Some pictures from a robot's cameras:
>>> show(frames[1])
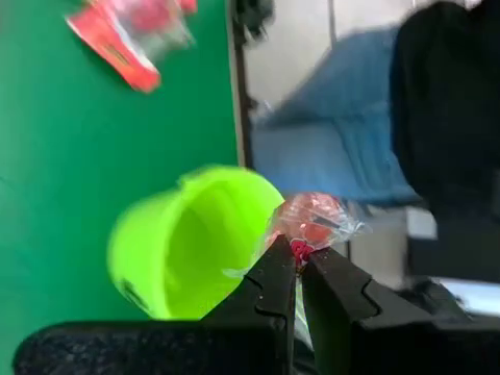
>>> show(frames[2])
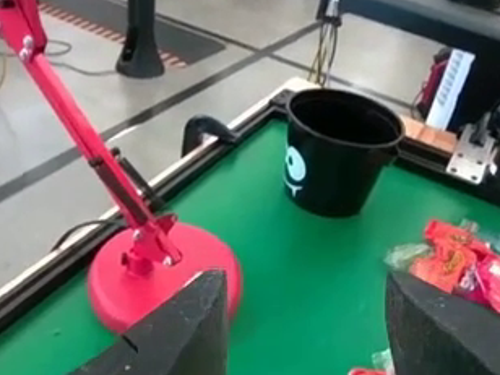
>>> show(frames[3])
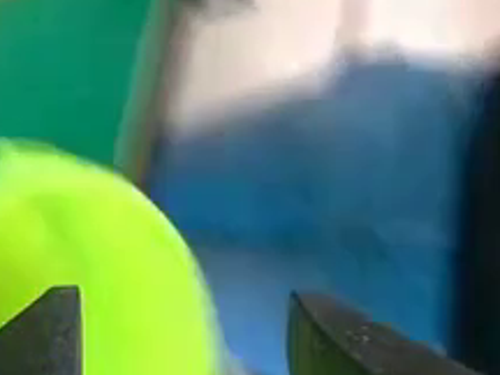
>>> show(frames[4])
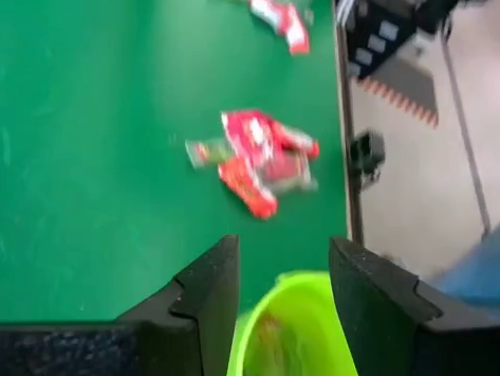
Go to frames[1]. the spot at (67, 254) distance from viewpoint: 0.286 m
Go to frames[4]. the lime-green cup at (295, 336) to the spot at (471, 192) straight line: 2.167 m
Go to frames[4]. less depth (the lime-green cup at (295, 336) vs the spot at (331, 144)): The lime-green cup at (295, 336)
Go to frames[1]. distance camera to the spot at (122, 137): 0.325 m
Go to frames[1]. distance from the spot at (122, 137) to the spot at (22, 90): 0.083 m
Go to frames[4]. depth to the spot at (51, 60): 0.374 m
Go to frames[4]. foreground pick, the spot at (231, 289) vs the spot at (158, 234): The spot at (231, 289)
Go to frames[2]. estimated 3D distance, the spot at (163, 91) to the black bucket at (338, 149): 2.251 m
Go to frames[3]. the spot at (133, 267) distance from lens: 0.263 m
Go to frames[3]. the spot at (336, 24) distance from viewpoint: 2.505 m
